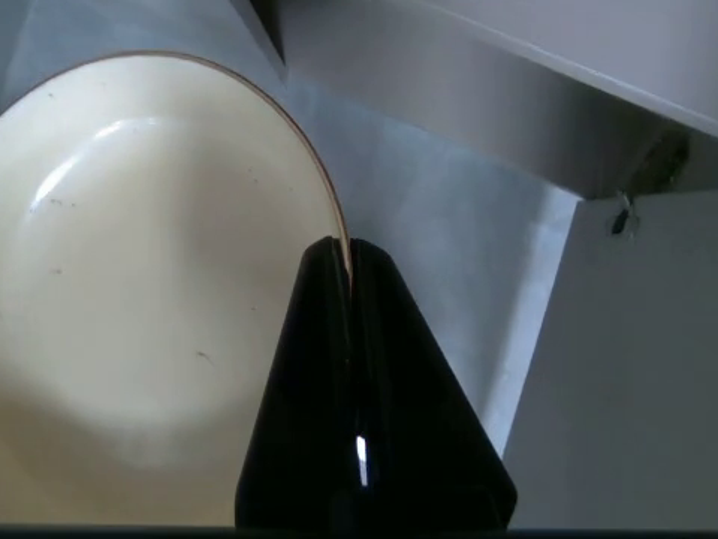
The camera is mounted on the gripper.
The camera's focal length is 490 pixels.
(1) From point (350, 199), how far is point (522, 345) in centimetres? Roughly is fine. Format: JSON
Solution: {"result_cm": 33}
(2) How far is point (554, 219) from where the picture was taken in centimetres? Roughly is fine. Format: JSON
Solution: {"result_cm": 72}
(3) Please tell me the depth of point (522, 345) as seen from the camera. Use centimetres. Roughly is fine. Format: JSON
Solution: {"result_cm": 76}
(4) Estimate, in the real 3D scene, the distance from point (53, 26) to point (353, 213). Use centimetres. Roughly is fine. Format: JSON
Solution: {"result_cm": 53}
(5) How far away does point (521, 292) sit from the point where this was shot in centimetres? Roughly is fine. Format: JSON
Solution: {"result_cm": 74}
